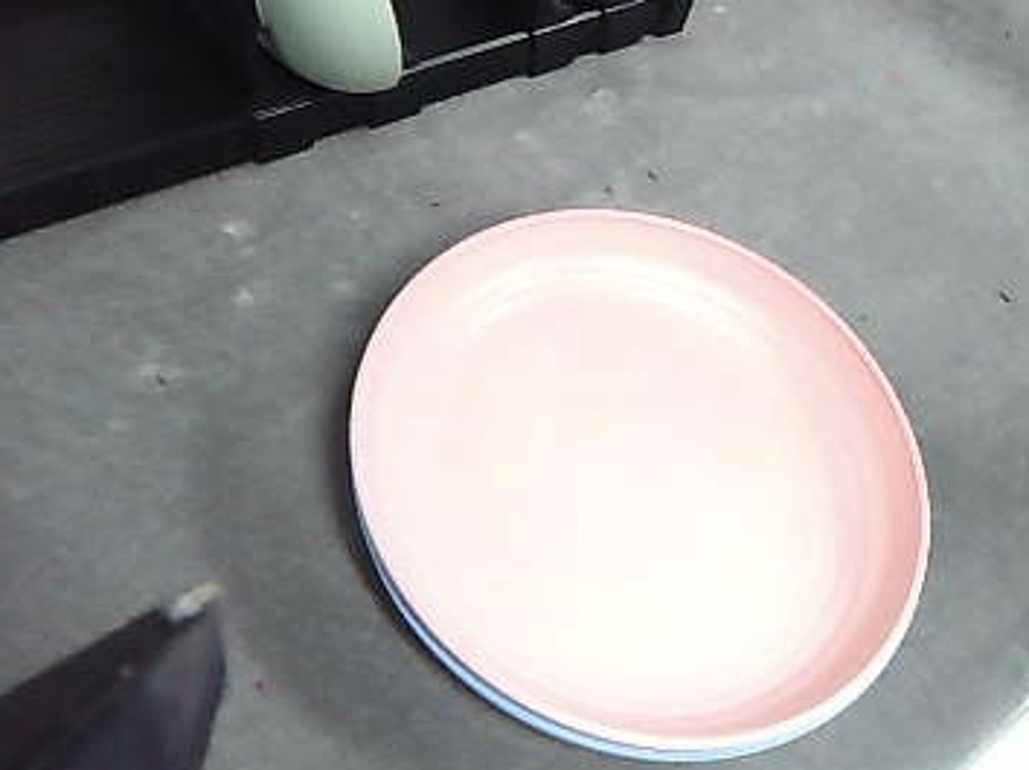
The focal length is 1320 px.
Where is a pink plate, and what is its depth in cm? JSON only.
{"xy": [643, 492], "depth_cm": 45.9}
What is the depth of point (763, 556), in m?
0.46
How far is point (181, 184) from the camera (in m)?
0.49
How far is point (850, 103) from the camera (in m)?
0.64
